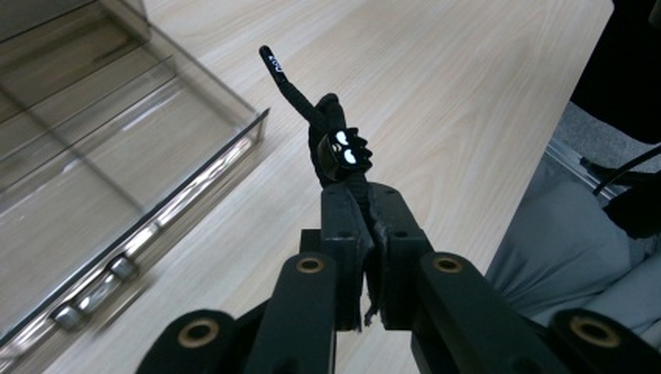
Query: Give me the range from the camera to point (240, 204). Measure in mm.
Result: 189 millimetres
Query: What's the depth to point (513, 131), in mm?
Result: 274 millimetres
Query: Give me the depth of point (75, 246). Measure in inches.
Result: 6 inches
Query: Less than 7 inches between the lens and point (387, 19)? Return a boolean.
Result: false
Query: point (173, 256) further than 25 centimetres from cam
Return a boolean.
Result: false
